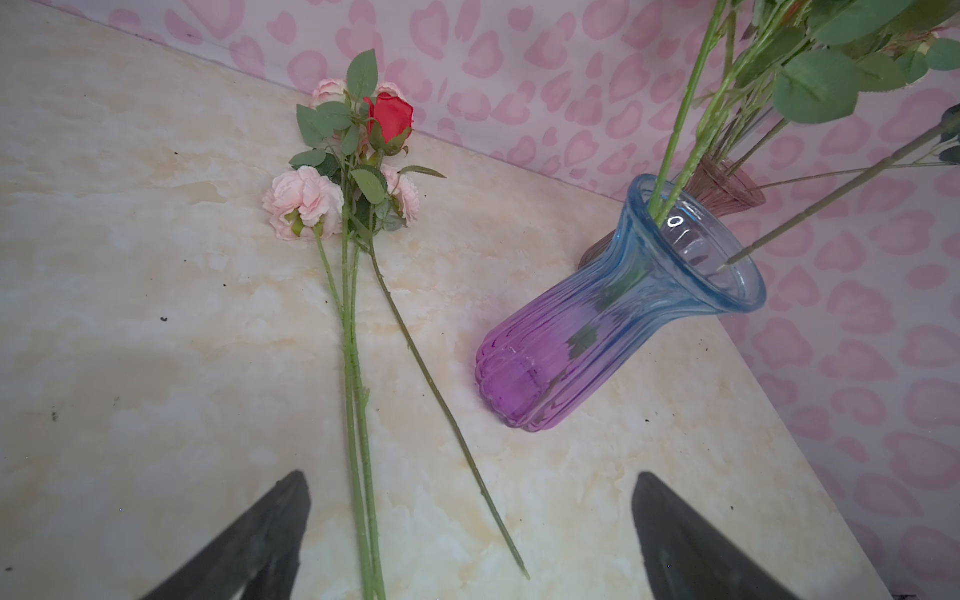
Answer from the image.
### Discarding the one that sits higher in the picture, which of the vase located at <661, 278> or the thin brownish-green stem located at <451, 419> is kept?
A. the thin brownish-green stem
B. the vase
A.

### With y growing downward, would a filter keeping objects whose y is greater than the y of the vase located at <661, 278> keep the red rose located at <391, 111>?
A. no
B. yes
A.

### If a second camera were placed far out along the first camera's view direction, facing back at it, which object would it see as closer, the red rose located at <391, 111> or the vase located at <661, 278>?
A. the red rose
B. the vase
A.

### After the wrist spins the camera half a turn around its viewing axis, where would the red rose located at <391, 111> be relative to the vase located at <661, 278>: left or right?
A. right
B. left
A.

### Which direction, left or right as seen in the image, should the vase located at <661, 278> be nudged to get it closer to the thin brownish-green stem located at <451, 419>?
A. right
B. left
B.

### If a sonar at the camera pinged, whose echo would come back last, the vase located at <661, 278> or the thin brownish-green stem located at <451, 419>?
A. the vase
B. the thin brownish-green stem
B.

